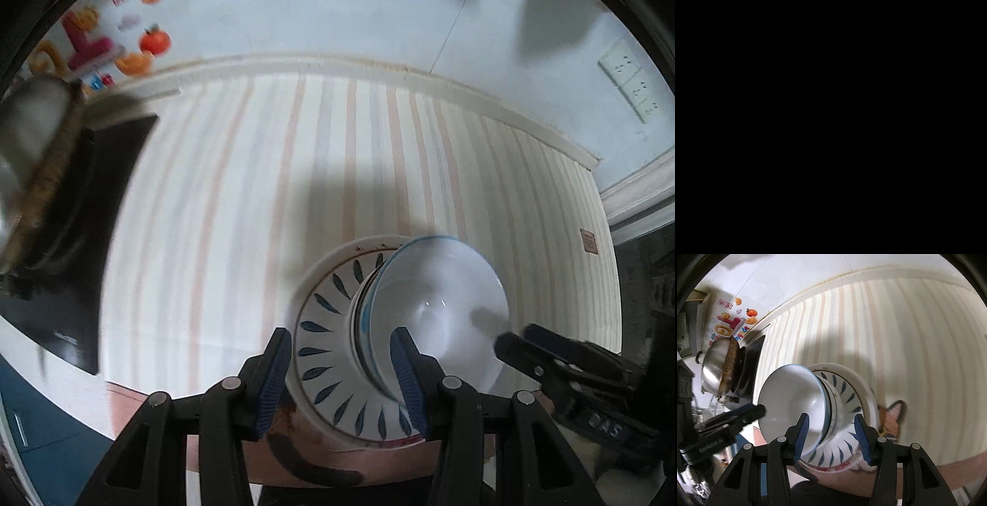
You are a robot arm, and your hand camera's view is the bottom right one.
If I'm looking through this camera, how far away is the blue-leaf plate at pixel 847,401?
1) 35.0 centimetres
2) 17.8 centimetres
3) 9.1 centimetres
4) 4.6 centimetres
2) 17.8 centimetres
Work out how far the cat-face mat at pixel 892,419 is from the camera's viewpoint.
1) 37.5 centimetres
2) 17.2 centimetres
2) 17.2 centimetres
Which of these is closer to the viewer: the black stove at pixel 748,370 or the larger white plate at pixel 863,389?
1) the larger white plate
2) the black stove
1) the larger white plate
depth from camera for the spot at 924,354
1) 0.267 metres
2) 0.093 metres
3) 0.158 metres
3) 0.158 metres
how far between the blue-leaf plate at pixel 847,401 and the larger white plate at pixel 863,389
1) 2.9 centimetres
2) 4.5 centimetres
1) 2.9 centimetres
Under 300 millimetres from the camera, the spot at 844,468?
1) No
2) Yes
2) Yes
